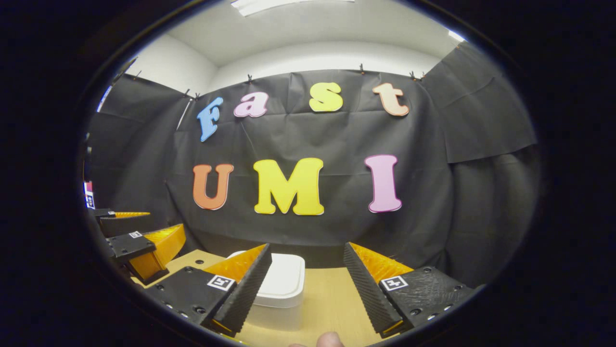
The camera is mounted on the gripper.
Prompt: Can you tell if point (406, 156) is more than 100 centimetres away from the camera? (Y/N)
Response: N

Prompt: What is the depth value of point (262, 235)? (in cm)
Response: Depth: 68.9 centimetres.

Prompt: What's the camera depth reading for point (259, 169)? (in cm)
Response: It's roughly 74.5 centimetres from the lens.

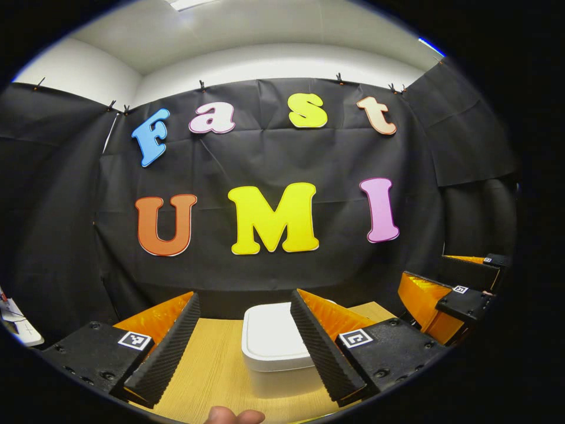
Prompt: Can you tell if point (316, 237) is more than 30 centimetres away from the camera? (Y/N)
Response: Y

Prompt: What is the depth value of point (202, 111)? (in cm)
Response: Depth: 73.0 centimetres.

Prompt: What's the camera depth reading for point (219, 83)? (in cm)
Response: It's roughly 78.0 centimetres from the lens.

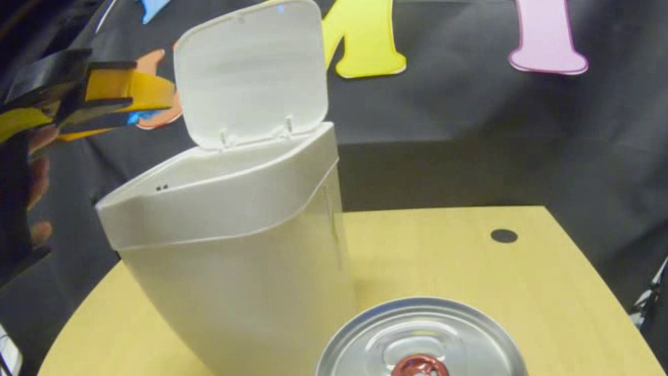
Prompt: Can you tell if the desk at pixel (591, 340) is more than 13 centimetres away from the camera? (Y/N)
Response: Y

Prompt: What is the depth value of point (440, 233)? (in cm)
Response: Depth: 59.7 centimetres.

Prompt: What's the camera depth reading for point (648, 248)? (in cm)
Response: It's roughly 49.0 centimetres from the lens.

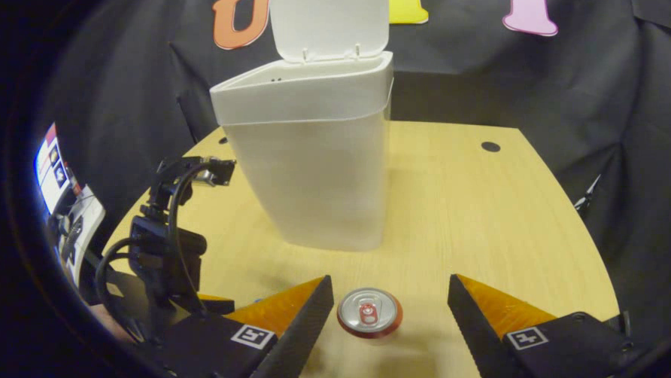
Prompt: Can you tell if the wooden table at pixel (467, 221) is more than 70 centimetres away from the camera? (Y/N)
Response: N

Prompt: What is the depth value of the white garbage bin at pixel (313, 152)? (in cm)
Response: Depth: 25.1 centimetres.

Prompt: What's the camera depth reading for point (459, 141)? (in cm)
Response: It's roughly 56.8 centimetres from the lens.

